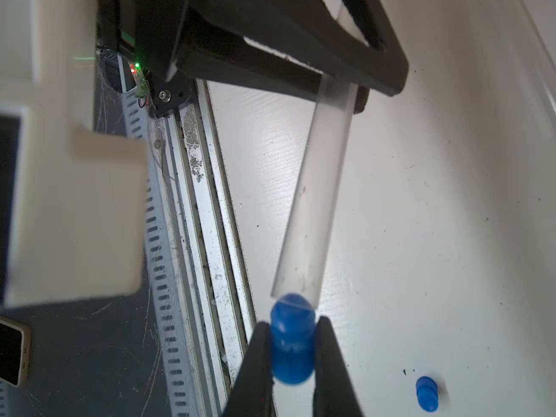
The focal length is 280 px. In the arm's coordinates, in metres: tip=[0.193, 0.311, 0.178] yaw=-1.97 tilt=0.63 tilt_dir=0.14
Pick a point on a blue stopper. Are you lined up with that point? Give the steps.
Blue stopper: at (293, 312)
Spot straight below the gripper: (286, 338)
Gap right in the picture ≈ 0.005 m
Gap up in the picture ≈ 0.011 m
Picture right, in the arm's axes = (cos(yaw), sin(yaw)) = (cos(-1.97), sin(-1.97)) = (-0.389, -0.921)
Picture up, in the arm's axes = (-sin(yaw), cos(yaw)) = (0.921, -0.389)
Move = gap right × picture right + gap up × picture up = 0.005 × (-0.389, -0.921) + 0.011 × (0.921, -0.389) = (0.008, -0.009) m
Target = tip + move = (0.193, 0.311) + (0.008, -0.009) = (0.201, 0.302) m
Distance to move = √(0.008² + (-0.009)²) = 0.012 m
Lined up (within 0.02 m)? 0.012 < 0.02, so yes
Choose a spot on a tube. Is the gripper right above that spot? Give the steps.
Tube: at (516, 22)
Spot straight below the gripper: (286, 338)
Gap right in the picture ≈ 0.124 m
Gap up in the picture ≈ 0.171 m
Picture right, in the arm's axes = (cos(yaw), sin(yaw)) = (cos(-1.97), sin(-1.97)) = (-0.389, -0.921)
Picture up, in the arm's axes = (-sin(yaw), cos(yaw)) = (0.921, -0.389)
Move = gap right × picture right + gap up × picture up = 0.124 × (-0.389, -0.921) + 0.171 × (0.921, -0.389) = (0.109, -0.181) m
Target = tip + move = (0.193, 0.311) + (0.109, -0.181) = (0.302, 0.130) m
Distance to move = √(0.109² + (-0.181)²) = 0.211 m
Lined up (within 0.02 m)? 0.211 ≥ 0.02, so no
